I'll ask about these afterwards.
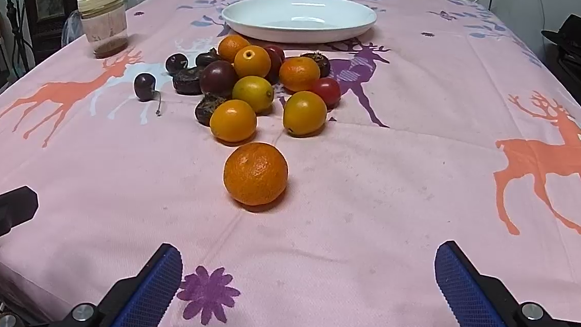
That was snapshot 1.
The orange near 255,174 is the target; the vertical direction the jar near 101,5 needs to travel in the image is down.
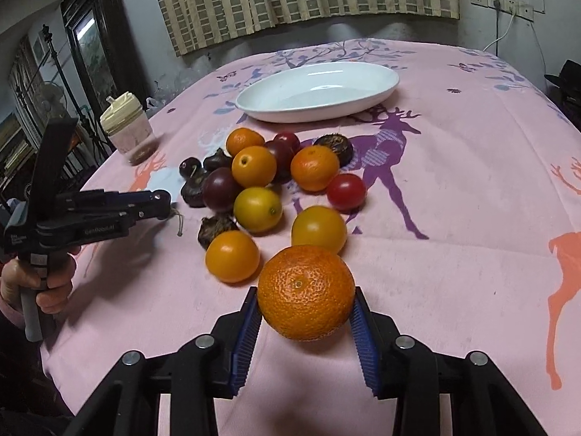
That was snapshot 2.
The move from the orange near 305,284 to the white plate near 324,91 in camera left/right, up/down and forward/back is 30 millimetres to the right, 254 millimetres up and 284 millimetres forward.
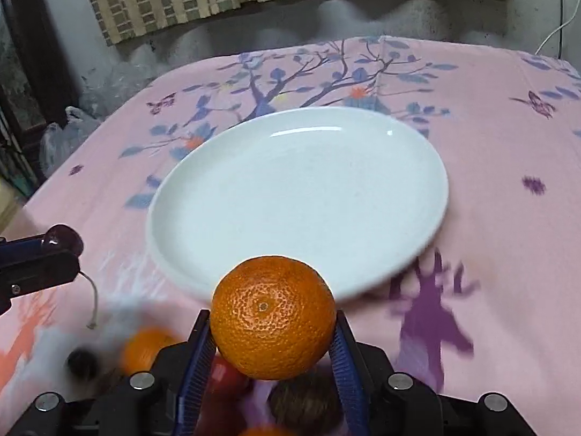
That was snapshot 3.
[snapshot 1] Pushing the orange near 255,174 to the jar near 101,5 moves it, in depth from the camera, farther
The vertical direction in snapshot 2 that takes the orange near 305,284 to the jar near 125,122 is up.
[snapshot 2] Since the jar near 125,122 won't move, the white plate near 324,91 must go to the left in the image to meet it.
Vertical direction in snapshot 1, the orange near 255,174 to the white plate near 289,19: up.
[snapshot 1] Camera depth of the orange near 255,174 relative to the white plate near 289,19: closer.
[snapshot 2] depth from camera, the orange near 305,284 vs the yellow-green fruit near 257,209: closer
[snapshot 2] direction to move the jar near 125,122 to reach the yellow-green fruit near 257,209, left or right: right
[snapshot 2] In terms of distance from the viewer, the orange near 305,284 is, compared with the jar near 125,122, closer.
